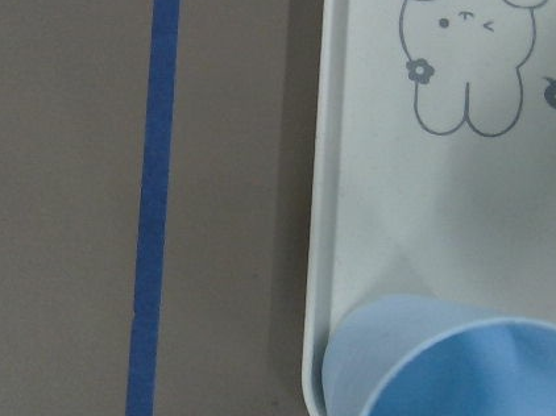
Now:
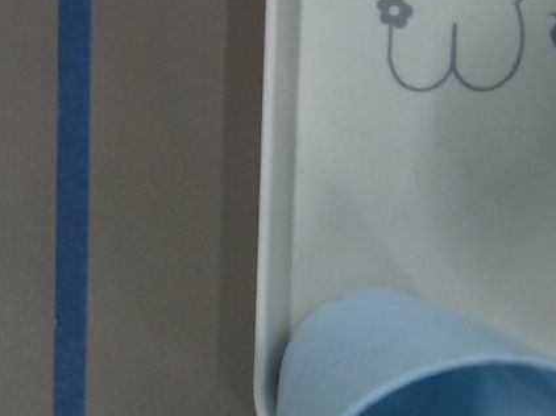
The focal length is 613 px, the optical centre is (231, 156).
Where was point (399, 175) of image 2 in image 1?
[422, 203]
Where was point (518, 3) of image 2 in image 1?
[518, 68]
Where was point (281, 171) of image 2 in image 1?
[326, 195]
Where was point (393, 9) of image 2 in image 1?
[419, 69]
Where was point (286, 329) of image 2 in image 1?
[327, 327]
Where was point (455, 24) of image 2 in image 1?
[468, 83]
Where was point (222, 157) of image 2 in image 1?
[277, 181]
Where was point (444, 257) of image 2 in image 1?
[458, 272]
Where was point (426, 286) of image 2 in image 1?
[443, 296]
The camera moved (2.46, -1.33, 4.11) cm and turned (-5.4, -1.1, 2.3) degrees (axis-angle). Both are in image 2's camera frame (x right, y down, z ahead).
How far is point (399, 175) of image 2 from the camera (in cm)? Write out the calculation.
Same point in image 1: (422, 203)
Lens distortion: small
With the camera's turn undone = (422, 203) rotated by (5.4, 1.1, -2.3) degrees = (435, 137)
Disparity in y = 137 − 175 = -38 px
Pixels from centre = 137 − 156 = -19 px
Depth = (focal length × move down − pixels from centre × move ahead) ÷ disparity = (613 × (-1.33) − (-19) × 4.11) ÷ (-38) = (-815.29 − (-78.09)) ÷ (-38) = -737.2 ÷ (-38) = 19.4 cm
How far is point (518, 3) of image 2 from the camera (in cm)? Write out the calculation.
Same point in image 1: (518, 68)
Lens distortion: small
With the camera's turn undone = (518, 68) rotated by (5.4, 1.1, -2.3) degrees = (533, -5)
Disparity in x = 533 − 518 = 15 px
Pixels from centre = 533 − 231 = 302 px
Depth = (focal length × move right − pixels from centre × move ahead) ÷ disparity = (613 × 2.46 − 302 × 4.11) ÷ 15 = (1507.98 − 1241.22) ÷ 15 = 266.76 ÷ 15 = 17.8 cm
